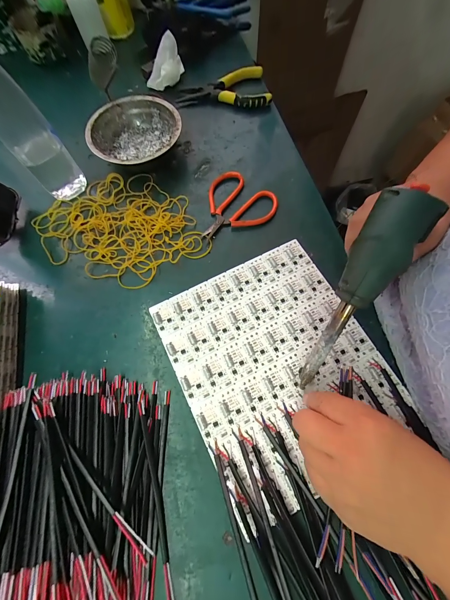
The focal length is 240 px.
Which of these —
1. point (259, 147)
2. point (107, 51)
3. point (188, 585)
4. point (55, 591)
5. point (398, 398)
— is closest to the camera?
point (55, 591)

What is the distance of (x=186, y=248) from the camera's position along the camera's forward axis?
306 mm

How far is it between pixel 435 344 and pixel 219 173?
0.32 metres

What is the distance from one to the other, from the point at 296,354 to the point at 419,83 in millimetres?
976

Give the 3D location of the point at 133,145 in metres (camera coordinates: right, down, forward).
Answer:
(-0.130, -0.220, 0.338)

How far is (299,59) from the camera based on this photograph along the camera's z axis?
566mm

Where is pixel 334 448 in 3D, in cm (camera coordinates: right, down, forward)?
(7.5, 10.1, 16.2)

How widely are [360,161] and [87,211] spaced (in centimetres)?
99.9

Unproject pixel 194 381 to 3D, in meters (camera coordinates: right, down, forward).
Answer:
(-0.033, 0.086, 0.251)

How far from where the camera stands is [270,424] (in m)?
0.24

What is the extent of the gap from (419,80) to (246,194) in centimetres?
82.6

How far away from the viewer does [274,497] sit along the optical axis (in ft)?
0.71

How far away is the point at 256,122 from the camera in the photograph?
36.7 cm

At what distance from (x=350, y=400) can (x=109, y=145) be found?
1.428 ft

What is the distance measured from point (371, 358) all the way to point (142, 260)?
0.29m

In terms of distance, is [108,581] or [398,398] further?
[398,398]

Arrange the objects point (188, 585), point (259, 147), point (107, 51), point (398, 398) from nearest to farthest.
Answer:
point (188, 585), point (398, 398), point (107, 51), point (259, 147)

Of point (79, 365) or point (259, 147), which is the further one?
point (259, 147)

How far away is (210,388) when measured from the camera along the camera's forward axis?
24.8 centimetres

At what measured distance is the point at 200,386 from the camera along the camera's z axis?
0.25 meters

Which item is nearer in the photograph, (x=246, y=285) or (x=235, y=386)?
(x=235, y=386)

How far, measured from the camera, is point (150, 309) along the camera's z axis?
0.920 feet

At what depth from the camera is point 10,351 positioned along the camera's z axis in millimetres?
259
